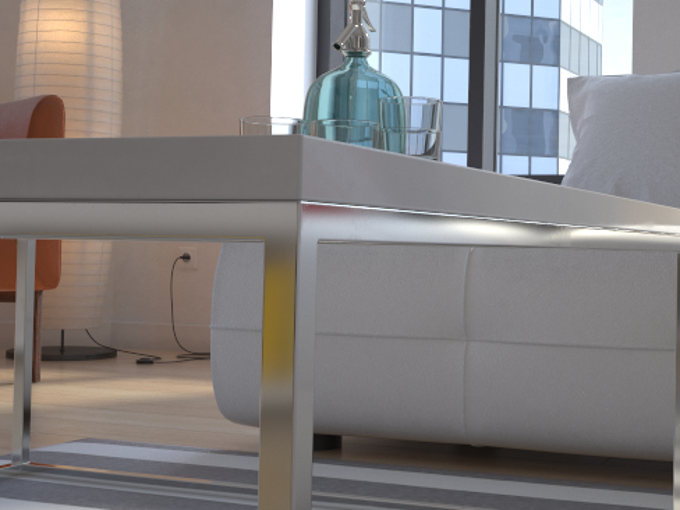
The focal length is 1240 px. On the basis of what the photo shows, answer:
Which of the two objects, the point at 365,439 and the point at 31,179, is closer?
the point at 31,179

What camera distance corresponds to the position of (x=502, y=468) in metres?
2.20

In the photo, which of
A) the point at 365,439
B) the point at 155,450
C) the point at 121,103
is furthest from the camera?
the point at 121,103

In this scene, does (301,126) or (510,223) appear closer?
(510,223)

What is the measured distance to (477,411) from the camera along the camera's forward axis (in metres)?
2.12

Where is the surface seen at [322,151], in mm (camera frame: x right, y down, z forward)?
(-9, -53, 632)

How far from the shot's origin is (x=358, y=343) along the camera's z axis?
2209 mm

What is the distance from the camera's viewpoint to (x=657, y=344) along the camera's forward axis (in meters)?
1.98

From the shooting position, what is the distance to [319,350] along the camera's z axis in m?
2.24

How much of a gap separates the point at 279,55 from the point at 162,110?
1.63 ft

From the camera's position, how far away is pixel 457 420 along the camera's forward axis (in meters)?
2.14

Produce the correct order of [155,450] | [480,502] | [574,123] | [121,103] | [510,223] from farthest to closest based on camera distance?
[121,103], [574,123], [155,450], [480,502], [510,223]

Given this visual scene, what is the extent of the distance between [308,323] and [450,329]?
154 centimetres

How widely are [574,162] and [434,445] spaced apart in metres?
0.74

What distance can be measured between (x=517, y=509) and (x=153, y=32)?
127 inches

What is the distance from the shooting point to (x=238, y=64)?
176 inches

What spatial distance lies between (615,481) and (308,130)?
36.5 inches

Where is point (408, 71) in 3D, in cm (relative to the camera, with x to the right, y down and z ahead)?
(26, -70, 468)

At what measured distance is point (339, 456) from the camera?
2320 mm

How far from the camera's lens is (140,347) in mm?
4634

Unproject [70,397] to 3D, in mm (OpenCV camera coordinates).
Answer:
(-668, 355, 3163)

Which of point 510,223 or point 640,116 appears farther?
point 640,116

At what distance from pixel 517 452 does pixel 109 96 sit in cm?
233
